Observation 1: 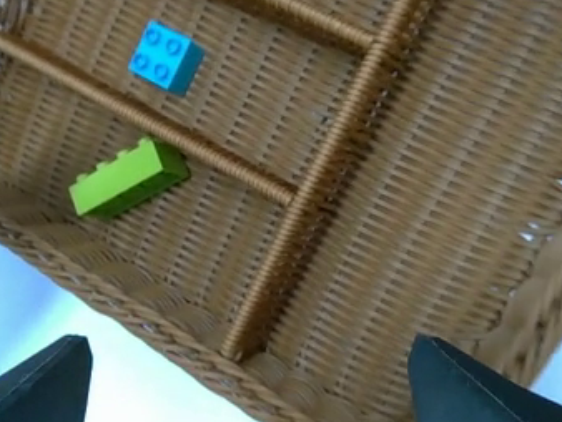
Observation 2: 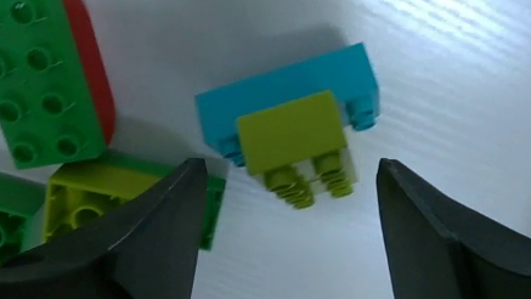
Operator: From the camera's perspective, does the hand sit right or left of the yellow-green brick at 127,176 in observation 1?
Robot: right
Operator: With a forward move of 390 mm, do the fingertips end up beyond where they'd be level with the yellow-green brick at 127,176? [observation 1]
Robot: Yes
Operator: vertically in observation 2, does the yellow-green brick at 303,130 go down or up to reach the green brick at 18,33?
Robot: up
